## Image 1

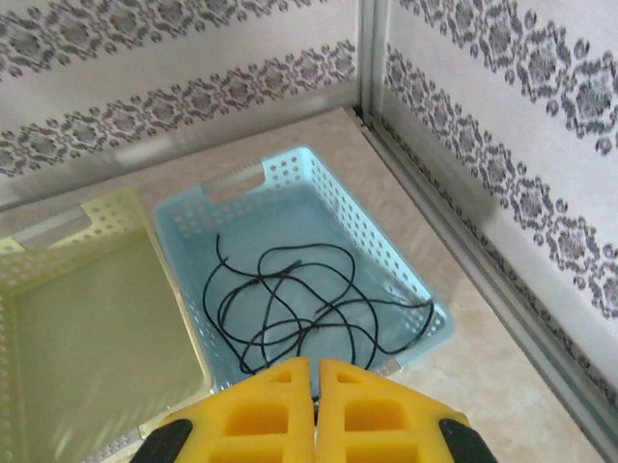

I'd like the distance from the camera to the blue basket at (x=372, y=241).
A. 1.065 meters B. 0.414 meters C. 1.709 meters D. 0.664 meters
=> B
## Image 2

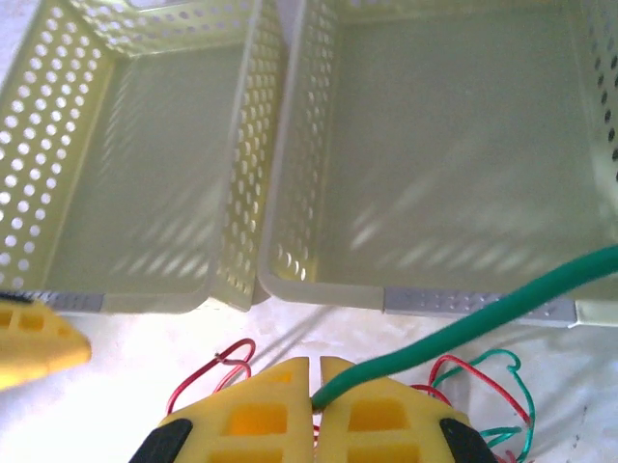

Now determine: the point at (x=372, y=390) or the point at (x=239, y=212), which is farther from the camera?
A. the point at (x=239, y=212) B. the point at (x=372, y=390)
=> A
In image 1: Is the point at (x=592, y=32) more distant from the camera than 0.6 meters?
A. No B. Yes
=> A
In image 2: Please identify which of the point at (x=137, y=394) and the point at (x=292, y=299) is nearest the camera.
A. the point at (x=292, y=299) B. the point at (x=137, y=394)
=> A
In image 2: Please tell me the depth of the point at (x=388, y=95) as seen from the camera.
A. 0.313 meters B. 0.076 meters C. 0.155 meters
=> A
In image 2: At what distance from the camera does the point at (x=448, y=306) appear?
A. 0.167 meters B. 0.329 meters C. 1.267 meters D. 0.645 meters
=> A
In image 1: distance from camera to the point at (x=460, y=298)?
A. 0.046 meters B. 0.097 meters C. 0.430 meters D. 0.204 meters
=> C
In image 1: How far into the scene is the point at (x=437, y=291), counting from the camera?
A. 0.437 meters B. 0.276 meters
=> A
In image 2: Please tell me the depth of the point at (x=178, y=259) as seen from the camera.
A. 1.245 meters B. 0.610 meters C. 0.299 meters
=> C
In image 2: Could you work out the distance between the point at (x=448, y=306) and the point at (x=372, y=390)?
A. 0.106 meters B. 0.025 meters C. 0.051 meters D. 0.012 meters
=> A
